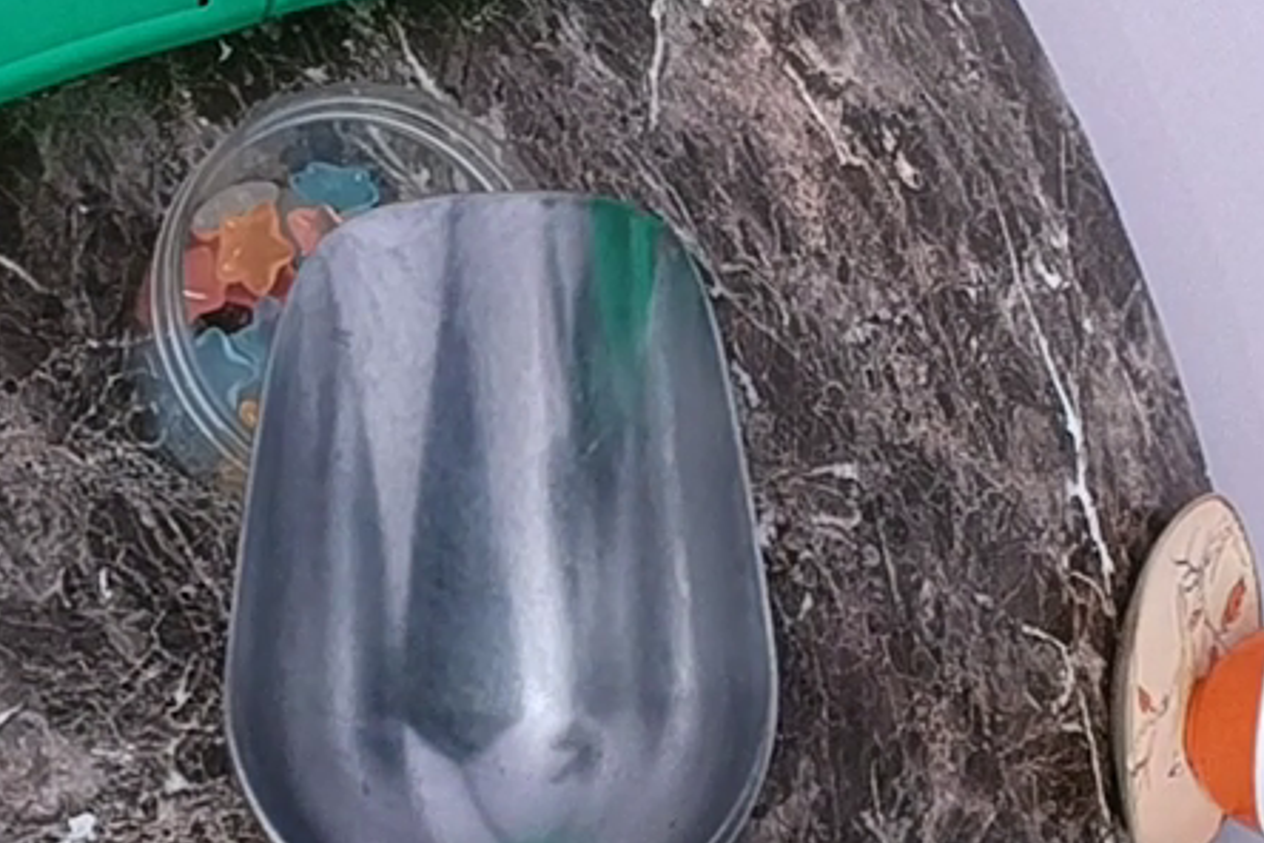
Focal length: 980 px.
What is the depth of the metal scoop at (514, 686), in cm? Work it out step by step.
Physical span ≈ 5.5 cm
Opposite edges: (229, 686), (775, 686)
Span in pixels = 775 - 229 = 546 px
Depth = focal length × physical span / span in pixels = 980 × 5.5 / 546 = 9.9 cm
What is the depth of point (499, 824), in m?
0.09
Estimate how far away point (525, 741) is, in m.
0.09
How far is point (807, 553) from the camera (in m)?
0.31
